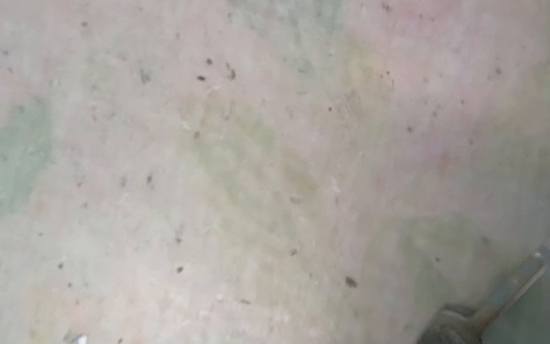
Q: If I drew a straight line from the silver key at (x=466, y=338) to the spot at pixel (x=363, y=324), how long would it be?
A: Approx. 23 millimetres.
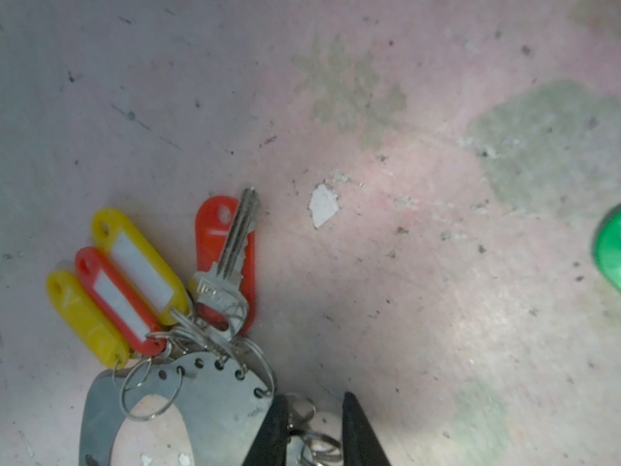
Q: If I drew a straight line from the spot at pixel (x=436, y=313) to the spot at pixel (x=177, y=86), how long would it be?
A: Approx. 109 millimetres.
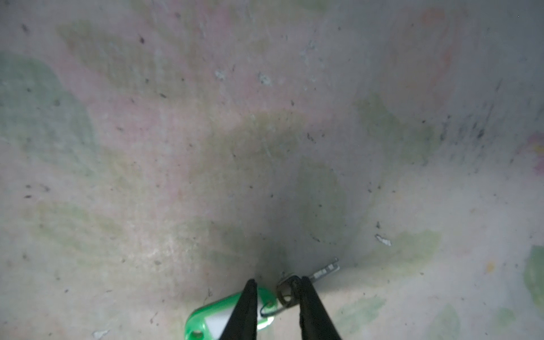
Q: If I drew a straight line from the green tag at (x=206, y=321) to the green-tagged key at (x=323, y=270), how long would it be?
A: Approx. 65 millimetres.
